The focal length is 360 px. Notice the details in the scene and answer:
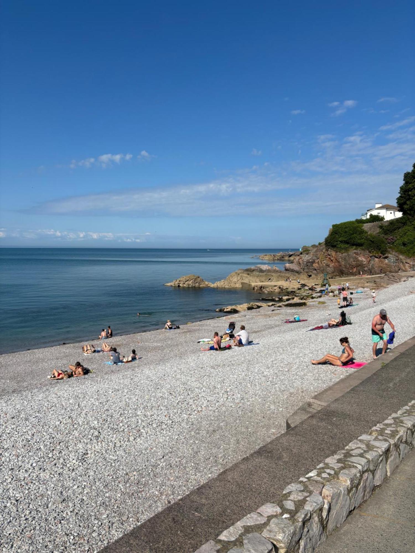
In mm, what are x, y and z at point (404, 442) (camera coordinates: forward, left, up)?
(5379, -2955, -2495)

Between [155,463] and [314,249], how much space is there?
6630 cm

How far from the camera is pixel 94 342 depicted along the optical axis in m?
24.3

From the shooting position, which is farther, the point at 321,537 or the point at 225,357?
the point at 225,357

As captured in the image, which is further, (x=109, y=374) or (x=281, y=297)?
(x=281, y=297)

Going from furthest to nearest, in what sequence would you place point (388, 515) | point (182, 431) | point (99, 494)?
1. point (182, 431)
2. point (99, 494)
3. point (388, 515)

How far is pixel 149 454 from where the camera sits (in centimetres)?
732

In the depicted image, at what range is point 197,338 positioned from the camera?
2323cm

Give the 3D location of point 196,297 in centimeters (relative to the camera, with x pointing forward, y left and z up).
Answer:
(4872, 156, -280)

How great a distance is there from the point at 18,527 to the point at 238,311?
104 ft

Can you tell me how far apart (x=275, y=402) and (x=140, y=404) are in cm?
370

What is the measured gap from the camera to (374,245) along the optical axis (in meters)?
58.1

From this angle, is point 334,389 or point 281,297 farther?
point 281,297

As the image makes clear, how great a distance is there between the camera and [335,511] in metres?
4.13

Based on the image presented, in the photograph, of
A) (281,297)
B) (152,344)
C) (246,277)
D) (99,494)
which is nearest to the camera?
(99,494)

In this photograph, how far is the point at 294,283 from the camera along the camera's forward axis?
54781 millimetres

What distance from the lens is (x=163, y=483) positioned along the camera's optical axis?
6320 millimetres

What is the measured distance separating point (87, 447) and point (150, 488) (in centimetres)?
210

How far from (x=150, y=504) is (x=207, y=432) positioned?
2.63 m

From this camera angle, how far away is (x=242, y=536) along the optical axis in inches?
138

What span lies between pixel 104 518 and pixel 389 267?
5922cm

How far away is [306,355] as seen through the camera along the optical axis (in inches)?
555

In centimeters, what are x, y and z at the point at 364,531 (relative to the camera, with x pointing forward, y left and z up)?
(413, -181, -294)
